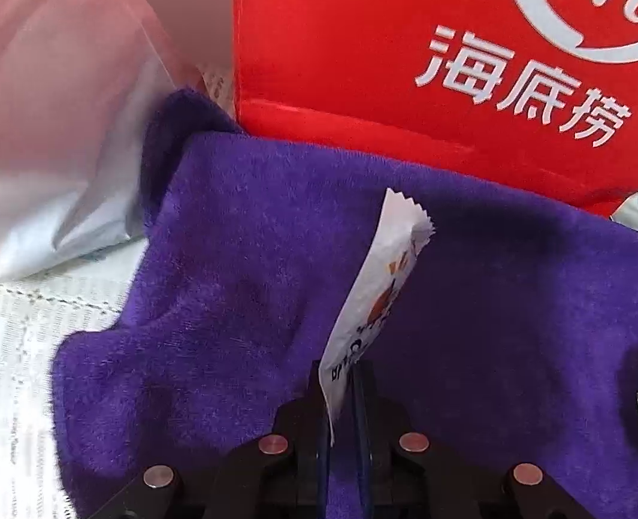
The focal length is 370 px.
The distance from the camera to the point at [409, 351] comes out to 5.9 inches.
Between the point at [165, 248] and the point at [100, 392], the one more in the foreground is the point at [100, 392].
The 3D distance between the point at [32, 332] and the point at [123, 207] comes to 2.9 inches.
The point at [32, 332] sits 5.1 inches from the camera.
